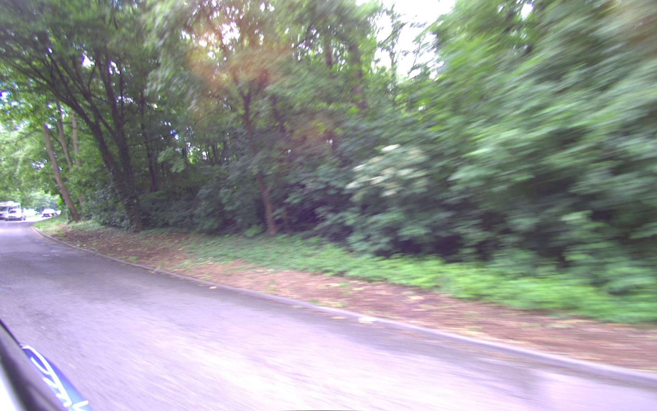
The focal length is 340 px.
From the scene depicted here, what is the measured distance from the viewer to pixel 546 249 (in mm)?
5105

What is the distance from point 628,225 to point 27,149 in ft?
151

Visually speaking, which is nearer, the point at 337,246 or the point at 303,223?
the point at 337,246

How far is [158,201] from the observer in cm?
1637

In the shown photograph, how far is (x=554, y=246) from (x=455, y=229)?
144 centimetres

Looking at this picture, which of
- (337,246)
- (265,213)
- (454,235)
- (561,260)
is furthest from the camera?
(265,213)

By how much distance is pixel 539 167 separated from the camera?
4687 mm

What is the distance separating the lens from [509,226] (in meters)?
5.92

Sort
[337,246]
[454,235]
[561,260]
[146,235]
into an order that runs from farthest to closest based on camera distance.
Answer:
[146,235]
[337,246]
[454,235]
[561,260]

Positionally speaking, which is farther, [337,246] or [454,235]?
[337,246]

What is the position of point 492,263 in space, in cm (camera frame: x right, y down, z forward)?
(281, 95, 568)

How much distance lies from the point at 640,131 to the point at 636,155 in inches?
47.8

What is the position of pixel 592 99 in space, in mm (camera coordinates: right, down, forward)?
(3600, -1354, 4563)

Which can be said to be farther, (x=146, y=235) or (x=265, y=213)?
(x=146, y=235)

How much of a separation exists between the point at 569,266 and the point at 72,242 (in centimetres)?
1922

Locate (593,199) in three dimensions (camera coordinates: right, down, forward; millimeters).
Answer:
(3607, -57, 4557)

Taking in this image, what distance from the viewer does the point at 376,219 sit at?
7172 mm

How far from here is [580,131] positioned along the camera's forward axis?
15.0 feet

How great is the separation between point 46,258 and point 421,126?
13278 mm

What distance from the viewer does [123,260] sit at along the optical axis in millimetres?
10857

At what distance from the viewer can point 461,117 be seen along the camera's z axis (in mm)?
5985

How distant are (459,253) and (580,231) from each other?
1928 mm

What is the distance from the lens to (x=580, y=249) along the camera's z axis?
174 inches
